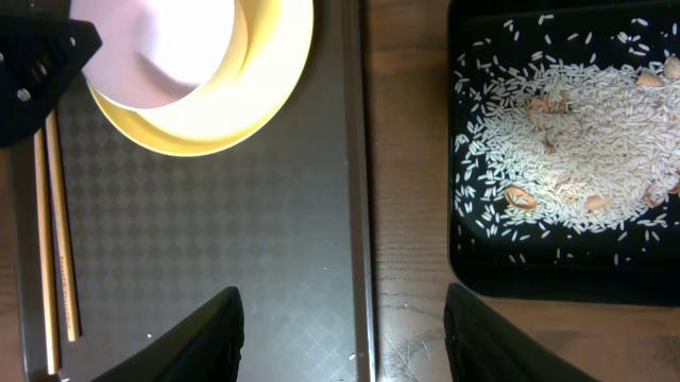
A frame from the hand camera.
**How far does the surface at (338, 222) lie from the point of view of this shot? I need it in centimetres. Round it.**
Approximately 25 centimetres

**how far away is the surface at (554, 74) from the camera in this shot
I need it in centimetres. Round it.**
Approximately 22 centimetres

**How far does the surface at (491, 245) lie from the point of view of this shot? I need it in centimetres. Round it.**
Approximately 23 centimetres

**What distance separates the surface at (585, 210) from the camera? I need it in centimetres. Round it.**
Approximately 22 centimetres

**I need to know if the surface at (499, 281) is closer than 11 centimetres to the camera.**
No

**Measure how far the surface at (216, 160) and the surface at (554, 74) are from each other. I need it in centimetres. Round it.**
Approximately 24 centimetres

